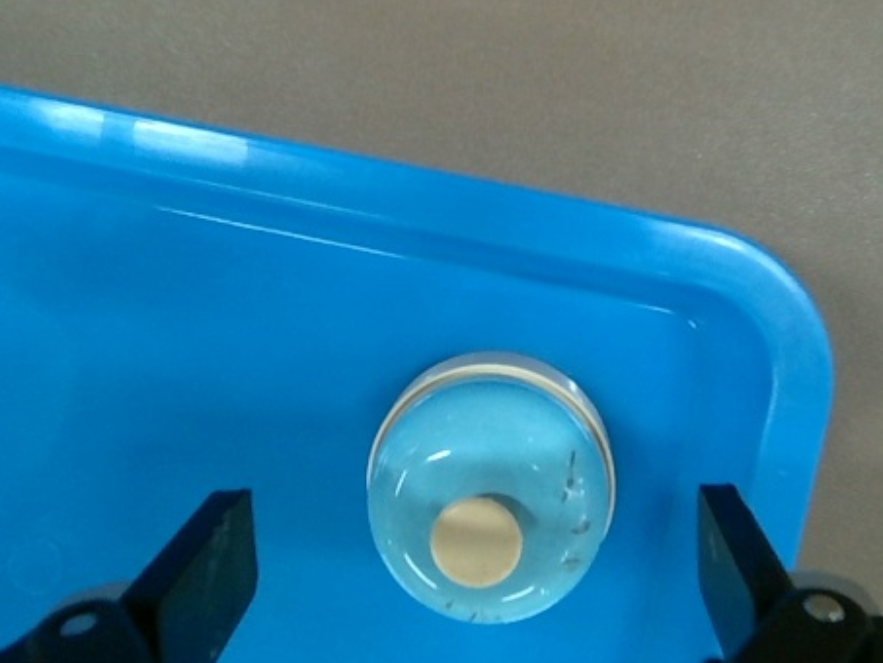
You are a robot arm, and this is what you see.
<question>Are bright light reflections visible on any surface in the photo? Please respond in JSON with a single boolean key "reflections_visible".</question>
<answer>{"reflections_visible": true}</answer>
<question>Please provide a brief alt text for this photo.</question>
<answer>Round, glassy object with a beige knob on a blue tray</answer>
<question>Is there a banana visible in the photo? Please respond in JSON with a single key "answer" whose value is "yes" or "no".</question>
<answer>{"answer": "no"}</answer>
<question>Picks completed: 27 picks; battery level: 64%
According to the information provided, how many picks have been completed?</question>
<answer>27 picks</answer>
<question>Approach-axis distance from fingertips to the blue tray at [131, 340], please. Round it.</question>
<answer>Approx. 5 centimetres</answer>
<question>Sideways move to line up with the blue tray at [131, 340], please. Round it.</question>
<answer>Left by 10 centimetres</answer>
